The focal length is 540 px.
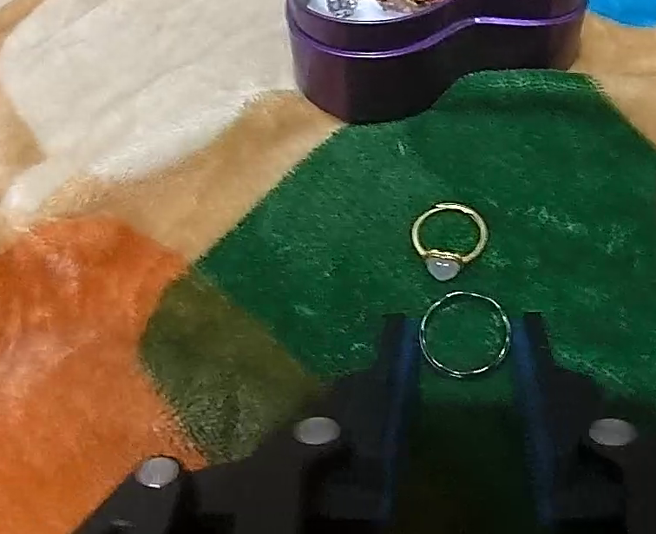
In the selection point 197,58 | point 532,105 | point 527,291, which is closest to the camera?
point 527,291

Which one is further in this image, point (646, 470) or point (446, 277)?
point (446, 277)

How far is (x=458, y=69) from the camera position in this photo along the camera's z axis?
0.152 meters

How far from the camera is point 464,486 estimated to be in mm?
106

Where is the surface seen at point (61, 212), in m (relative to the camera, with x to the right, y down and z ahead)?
(-0.083, -0.013, 0.149)

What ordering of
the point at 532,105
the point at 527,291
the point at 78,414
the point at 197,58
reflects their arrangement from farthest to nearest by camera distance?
the point at 197,58
the point at 532,105
the point at 527,291
the point at 78,414

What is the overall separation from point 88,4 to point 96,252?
0.133 meters

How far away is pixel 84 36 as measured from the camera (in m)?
0.196

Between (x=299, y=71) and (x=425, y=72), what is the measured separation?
0.040m

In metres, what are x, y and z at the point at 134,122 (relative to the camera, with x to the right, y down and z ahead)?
(-0.068, -0.046, 0.169)

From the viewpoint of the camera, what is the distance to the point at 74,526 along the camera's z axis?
8.7 cm

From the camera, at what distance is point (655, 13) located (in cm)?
17.1

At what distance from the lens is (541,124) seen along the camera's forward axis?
14.6 centimetres

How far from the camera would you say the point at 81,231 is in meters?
0.146

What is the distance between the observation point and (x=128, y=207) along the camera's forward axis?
15.0 centimetres

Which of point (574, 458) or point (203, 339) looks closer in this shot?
point (574, 458)

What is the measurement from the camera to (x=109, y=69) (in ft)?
0.610

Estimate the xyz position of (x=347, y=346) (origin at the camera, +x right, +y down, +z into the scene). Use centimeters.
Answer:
(0.4, 1.9, 12.7)

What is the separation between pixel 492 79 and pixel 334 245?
2.82 inches

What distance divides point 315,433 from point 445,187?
0.085 metres

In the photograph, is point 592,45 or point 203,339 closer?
point 203,339

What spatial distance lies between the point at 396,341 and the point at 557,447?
42 millimetres
